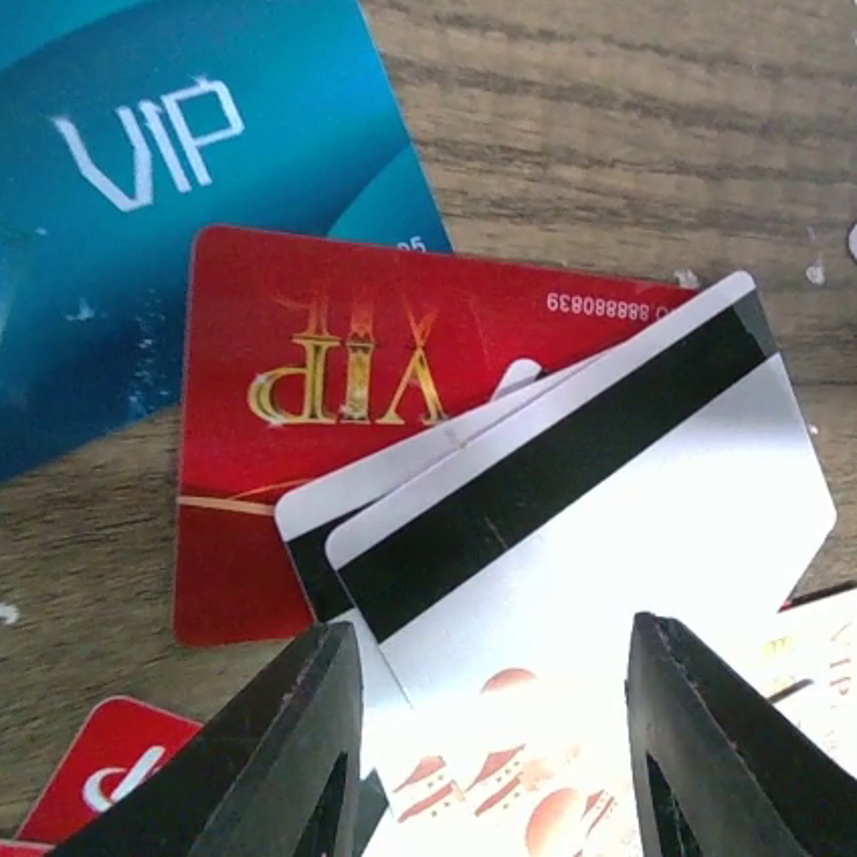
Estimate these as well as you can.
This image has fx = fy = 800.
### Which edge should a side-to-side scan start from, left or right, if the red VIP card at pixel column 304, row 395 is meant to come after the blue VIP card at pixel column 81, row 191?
left

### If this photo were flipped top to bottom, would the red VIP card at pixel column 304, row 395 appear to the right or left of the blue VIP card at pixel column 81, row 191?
right

